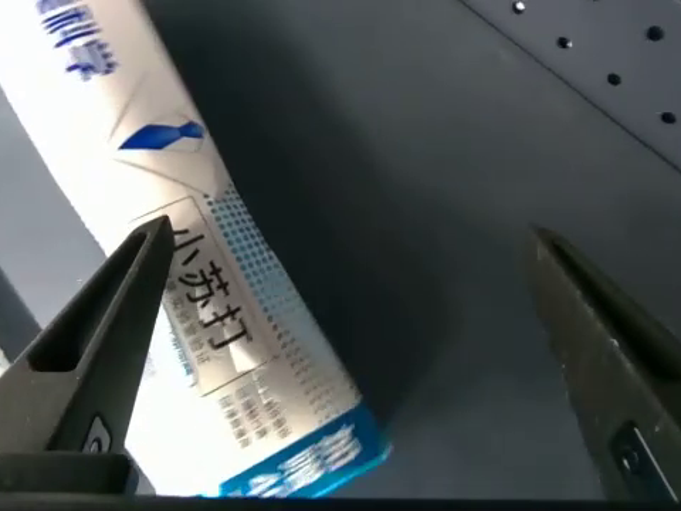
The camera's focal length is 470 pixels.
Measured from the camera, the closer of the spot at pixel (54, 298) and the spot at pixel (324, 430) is the spot at pixel (324, 430).
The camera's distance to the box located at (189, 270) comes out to 0.130 meters.
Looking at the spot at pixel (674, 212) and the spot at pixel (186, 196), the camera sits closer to the spot at pixel (186, 196).
